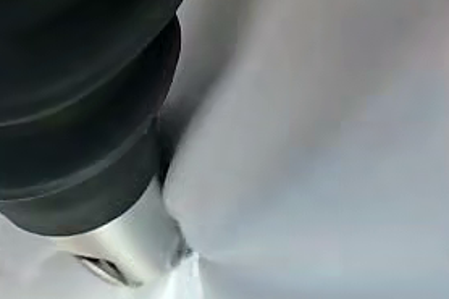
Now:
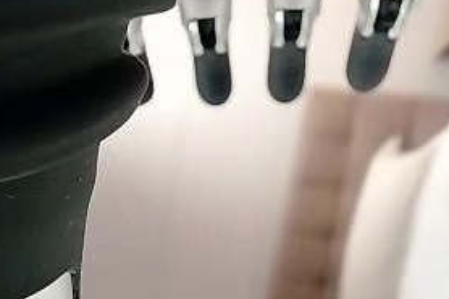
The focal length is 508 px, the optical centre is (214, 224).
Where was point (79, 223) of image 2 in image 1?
on the gripper
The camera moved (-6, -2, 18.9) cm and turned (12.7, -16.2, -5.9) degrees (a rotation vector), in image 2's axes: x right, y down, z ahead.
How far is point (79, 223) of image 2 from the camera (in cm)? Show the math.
Match in image 1: it moves with the camera, so can't triangulate
Depth ≈ 9.6 cm
